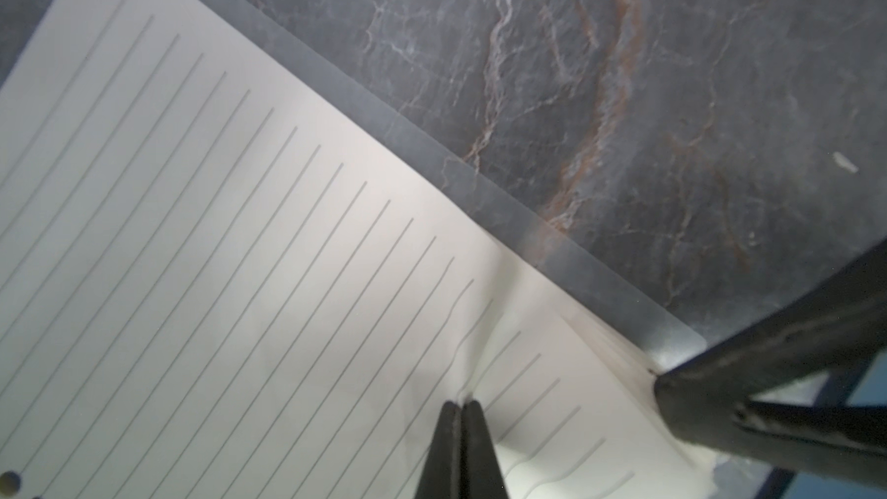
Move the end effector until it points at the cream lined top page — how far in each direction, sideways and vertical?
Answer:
0.062 metres left; 0.025 metres up
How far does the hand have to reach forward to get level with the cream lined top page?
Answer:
0.015 metres
